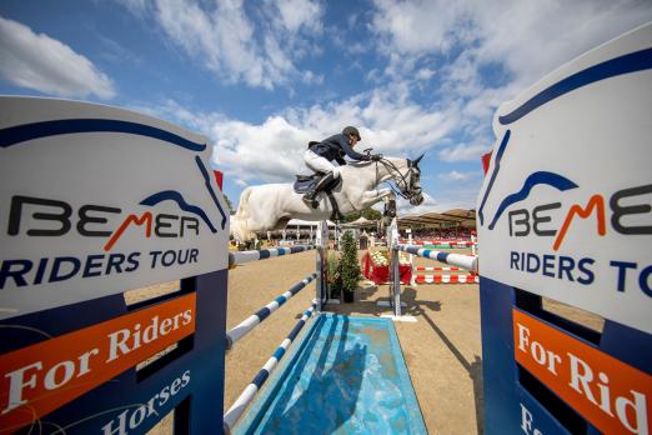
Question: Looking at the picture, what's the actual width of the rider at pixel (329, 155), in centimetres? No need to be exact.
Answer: About 45 centimetres

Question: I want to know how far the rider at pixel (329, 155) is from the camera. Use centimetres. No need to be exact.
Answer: About 373 centimetres

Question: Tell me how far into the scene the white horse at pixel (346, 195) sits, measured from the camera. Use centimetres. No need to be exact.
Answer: About 345 centimetres

